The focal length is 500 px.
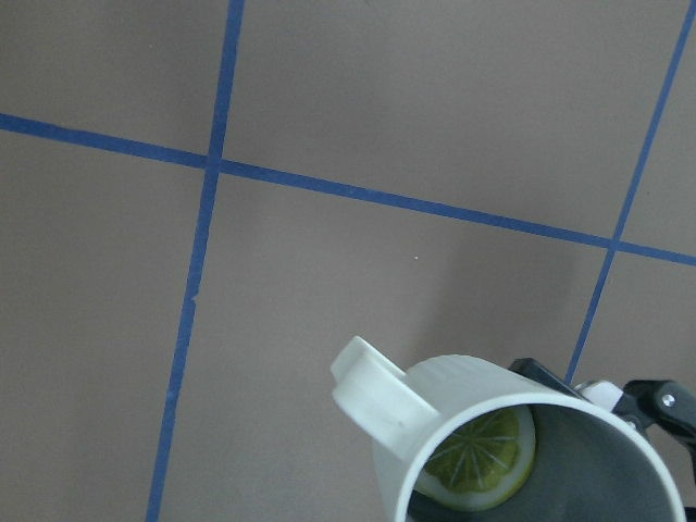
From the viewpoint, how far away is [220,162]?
0.366 m

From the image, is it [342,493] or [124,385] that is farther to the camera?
[342,493]

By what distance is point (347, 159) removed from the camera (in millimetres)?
395

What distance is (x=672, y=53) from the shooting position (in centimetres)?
46.6

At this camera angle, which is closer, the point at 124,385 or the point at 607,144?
the point at 124,385

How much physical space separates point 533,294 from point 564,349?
3.20 inches

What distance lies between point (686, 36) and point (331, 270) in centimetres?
39.7

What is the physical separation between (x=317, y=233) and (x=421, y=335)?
5.55 inches

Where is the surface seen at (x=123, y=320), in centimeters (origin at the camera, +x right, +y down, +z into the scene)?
(-16.6, 4.2, 37.4)

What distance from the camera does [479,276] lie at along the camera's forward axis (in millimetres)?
464

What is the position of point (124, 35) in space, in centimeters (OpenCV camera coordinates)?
(-14.5, -14.8, 32.7)

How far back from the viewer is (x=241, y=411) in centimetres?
42.5

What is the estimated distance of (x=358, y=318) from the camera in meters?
0.436

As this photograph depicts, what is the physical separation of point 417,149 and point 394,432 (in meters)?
0.286

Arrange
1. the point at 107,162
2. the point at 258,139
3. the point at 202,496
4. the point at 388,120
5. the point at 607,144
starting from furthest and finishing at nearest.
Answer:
the point at 607,144 > the point at 202,496 > the point at 388,120 > the point at 258,139 > the point at 107,162

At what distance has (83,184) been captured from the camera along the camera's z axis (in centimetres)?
34.2

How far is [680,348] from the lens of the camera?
0.577 meters

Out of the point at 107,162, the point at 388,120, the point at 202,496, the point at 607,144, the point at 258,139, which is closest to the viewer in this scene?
the point at 107,162

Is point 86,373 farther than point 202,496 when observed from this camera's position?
No

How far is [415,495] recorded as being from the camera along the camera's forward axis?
8.61 inches

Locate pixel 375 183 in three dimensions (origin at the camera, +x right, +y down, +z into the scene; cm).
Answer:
(2.2, -6.5, 40.8)

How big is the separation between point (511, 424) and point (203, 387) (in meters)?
0.266

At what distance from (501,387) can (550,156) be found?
335 millimetres
